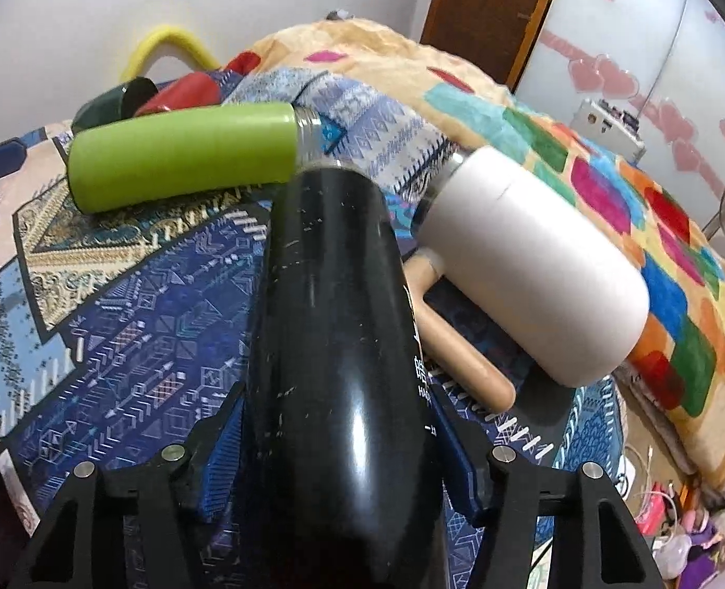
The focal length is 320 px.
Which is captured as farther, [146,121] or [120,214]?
[120,214]

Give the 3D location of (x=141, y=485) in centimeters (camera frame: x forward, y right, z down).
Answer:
(5.2, -5.1, 4.5)

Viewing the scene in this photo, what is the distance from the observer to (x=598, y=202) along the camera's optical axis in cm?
45.6

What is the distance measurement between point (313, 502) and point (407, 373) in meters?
0.048

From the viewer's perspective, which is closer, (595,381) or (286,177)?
(595,381)

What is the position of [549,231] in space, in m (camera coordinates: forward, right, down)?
(0.137, 0.092, -0.031)

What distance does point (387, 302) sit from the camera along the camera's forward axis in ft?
0.365

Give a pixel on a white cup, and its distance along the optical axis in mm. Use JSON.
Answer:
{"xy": [533, 261], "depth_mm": 140}

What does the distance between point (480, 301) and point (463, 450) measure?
0.356ft

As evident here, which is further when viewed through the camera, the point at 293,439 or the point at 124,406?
the point at 124,406

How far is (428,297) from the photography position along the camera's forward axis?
0.629 feet

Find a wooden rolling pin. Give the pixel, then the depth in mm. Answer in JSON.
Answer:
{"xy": [464, 361], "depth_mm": 155}

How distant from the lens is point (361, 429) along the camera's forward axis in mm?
79

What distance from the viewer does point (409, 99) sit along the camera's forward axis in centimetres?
41.1

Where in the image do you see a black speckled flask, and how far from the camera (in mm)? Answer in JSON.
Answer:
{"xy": [329, 341], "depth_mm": 95}

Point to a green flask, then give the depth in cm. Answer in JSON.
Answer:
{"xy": [183, 159], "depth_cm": 17.2}

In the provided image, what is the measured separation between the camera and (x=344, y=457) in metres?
0.073

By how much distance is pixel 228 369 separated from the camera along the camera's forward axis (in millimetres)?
140

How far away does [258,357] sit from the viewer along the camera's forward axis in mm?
103

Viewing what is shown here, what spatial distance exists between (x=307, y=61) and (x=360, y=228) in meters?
0.548

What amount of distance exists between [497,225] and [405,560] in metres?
0.142
